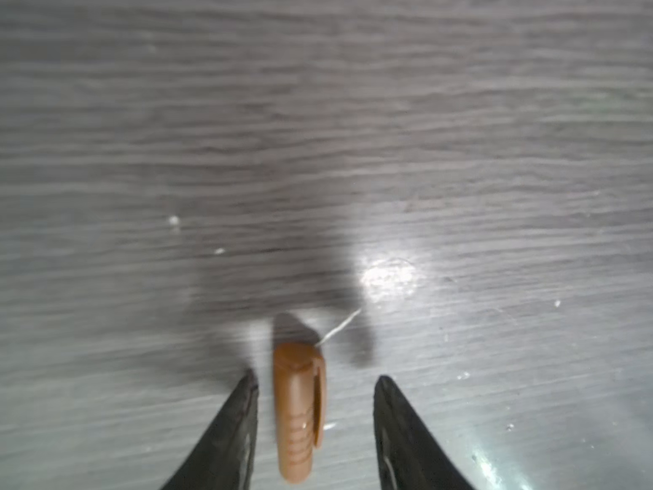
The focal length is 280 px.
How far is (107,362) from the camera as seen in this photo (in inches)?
3.18

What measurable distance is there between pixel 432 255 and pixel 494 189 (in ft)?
0.08

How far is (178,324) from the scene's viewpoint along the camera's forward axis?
8.0cm

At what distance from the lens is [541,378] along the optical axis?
0.428ft

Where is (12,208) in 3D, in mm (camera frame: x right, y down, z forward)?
(-69, -8, 58)

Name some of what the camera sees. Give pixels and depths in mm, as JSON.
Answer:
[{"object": "brown cap", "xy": [295, 413], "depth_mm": 89}]

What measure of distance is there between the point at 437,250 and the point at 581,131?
1.86 inches

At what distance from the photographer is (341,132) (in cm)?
6.6

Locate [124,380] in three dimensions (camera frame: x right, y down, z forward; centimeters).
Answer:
(-6.3, 3.9, 8.5)

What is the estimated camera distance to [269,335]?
0.290 ft

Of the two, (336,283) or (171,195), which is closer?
(171,195)

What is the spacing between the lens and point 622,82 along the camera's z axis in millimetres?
75

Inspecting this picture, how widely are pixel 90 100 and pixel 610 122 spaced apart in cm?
12.6

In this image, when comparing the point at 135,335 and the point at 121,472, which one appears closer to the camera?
the point at 135,335

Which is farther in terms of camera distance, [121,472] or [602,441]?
[602,441]

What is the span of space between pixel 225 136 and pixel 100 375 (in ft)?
0.26

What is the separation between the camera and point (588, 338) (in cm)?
12.3

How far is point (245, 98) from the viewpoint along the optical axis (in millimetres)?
58
